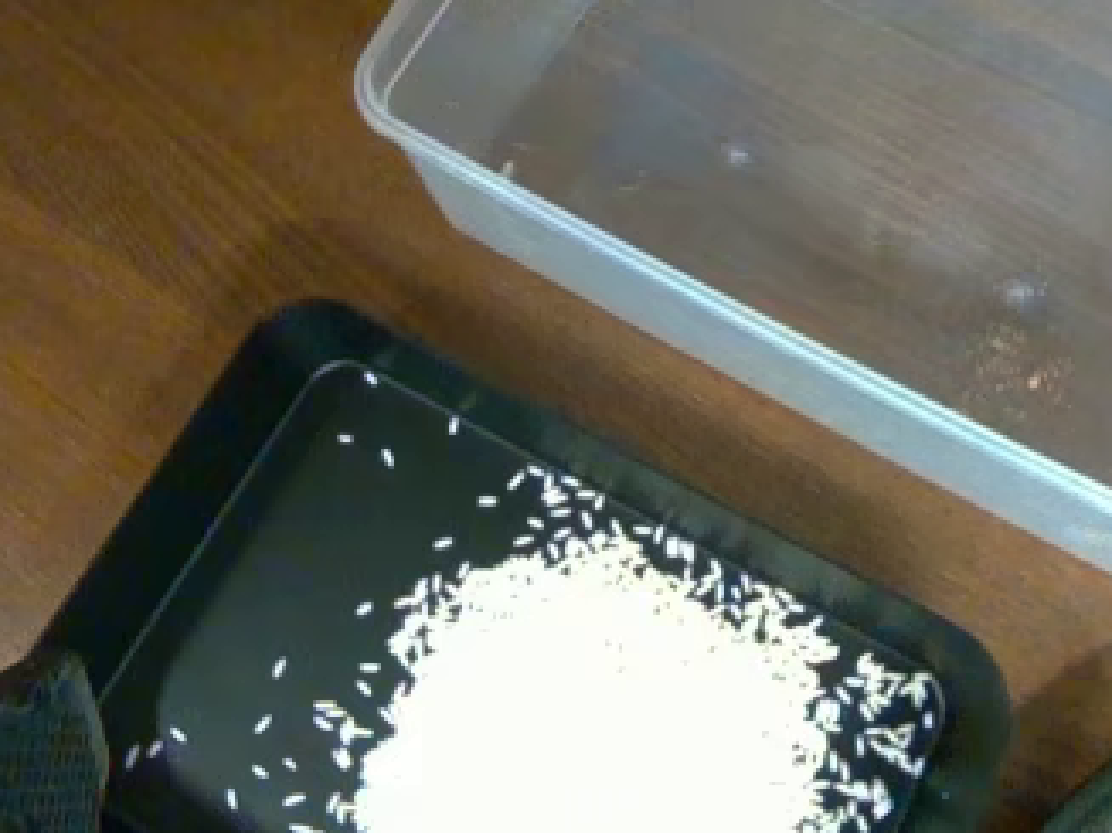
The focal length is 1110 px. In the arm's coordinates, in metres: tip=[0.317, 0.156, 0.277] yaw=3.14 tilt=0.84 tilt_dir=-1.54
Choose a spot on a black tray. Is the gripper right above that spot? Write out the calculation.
Black tray: pixel (280, 532)
Going straight down, the gripper lands at: (663, 746)
Gap right in the picture ≈ -0.134 m
Gap up in the picture ≈ 0.069 m
Picture right, in the arm's axes = (cos(yaw), sin(yaw)) = (cos(3.14), sin(3.14)) = (-1.000, 0.002)
Picture up, in the arm's axes = (-sin(yaw), cos(yaw)) = (-0.002, -1.000)
Move = gap right · picture right + gap up · picture up = -0.134 · (-1.000, 0.002) + 0.069 · (-0.002, -1.000) = (0.134, -0.069) m
New position = tip + move = (0.317, 0.156) + (0.134, -0.069) = (0.451, 0.087) m
Distance to move = √(0.134² + (-0.069)²) = 0.151 m
Lined up (within 0.02 m)? 0.151 ≥ 0.02, so no
